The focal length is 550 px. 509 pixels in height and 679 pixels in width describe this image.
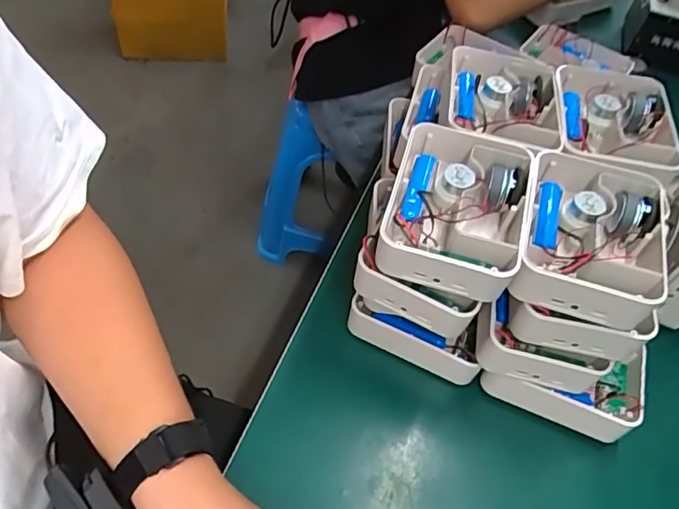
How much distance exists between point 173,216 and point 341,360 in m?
1.274

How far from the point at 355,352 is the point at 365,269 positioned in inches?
5.34

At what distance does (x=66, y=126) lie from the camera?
395 millimetres

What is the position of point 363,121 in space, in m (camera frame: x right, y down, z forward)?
(0.042, -0.239, 0.991)

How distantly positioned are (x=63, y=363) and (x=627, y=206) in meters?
0.429

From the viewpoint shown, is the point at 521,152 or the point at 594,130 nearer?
the point at 521,152

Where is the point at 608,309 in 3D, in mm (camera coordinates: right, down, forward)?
(189, 39, 390)

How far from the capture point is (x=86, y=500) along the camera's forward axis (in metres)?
0.341

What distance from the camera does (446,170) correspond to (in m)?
0.422

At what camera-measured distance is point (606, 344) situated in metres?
0.419

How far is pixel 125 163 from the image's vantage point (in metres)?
1.715

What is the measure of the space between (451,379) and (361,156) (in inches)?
24.31

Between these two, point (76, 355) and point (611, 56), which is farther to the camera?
point (611, 56)

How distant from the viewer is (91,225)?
0.450 m

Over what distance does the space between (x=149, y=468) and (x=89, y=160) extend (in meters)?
0.235

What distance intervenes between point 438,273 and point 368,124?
0.647 metres

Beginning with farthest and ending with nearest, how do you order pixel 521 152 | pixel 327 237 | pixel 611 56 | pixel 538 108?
pixel 327 237 → pixel 611 56 → pixel 538 108 → pixel 521 152

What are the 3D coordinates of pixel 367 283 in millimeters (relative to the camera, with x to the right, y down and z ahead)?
(21, 22, 428)

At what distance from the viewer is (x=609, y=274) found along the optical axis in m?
0.389

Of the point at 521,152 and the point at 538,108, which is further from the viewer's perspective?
the point at 538,108

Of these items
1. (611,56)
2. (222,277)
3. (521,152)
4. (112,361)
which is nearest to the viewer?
(112,361)

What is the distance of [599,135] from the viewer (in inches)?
20.25

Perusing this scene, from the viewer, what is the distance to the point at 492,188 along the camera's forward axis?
419 mm
